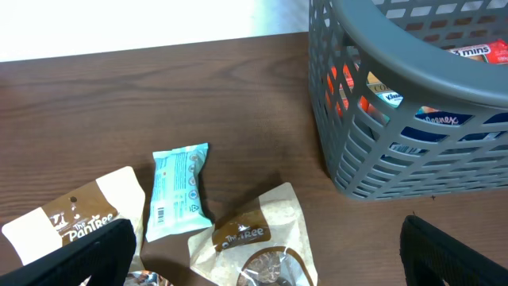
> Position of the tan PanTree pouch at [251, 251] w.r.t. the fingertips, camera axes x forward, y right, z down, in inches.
(7.5, -0.2, 3.4)
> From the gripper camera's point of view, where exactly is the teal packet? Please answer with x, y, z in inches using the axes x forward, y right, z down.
(12.9, -3.9, 3.6)
